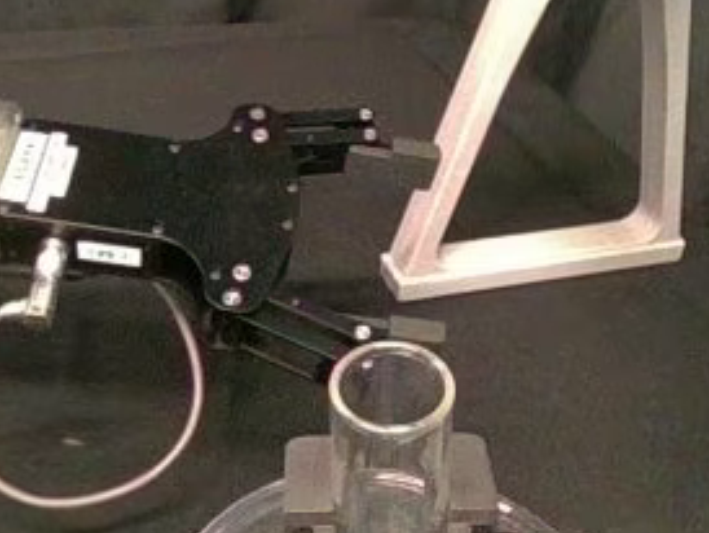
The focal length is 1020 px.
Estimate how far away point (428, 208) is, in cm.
48.1
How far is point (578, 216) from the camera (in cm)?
57.9
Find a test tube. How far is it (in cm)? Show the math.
Pixel: (389, 386)
Endpoints: (337, 508), (446, 508)
Size in the image = 446 - 337 = 109 px
Real size: about 1.5 cm
Depth = focal length * real size / size in the image = 1020 * 1.5 / 109 = 14.0 cm
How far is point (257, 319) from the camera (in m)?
0.319
